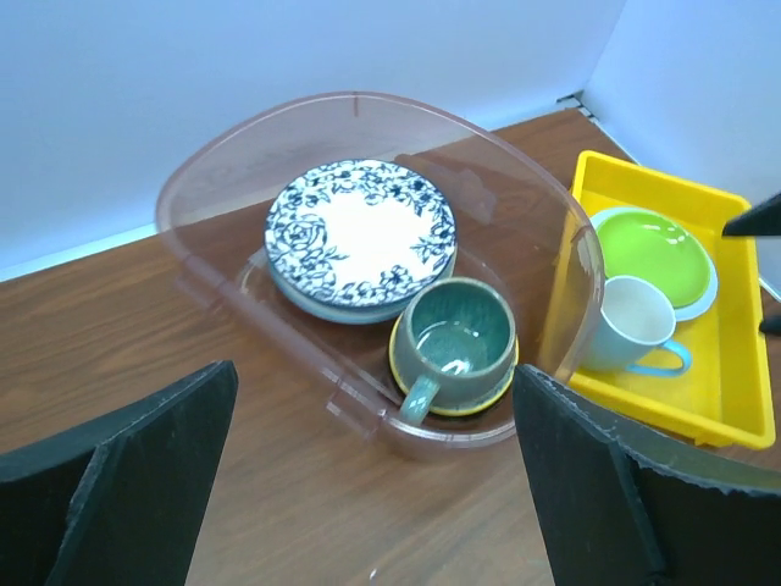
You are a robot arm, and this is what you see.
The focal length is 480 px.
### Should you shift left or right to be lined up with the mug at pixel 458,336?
right

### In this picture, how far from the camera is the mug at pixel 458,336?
45.0 centimetres

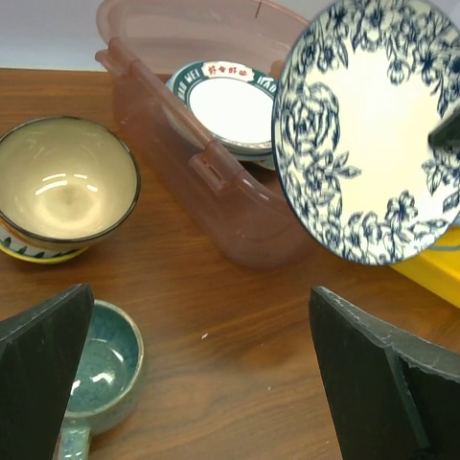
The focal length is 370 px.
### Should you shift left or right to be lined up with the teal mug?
left

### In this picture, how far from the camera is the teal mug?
35.5 centimetres

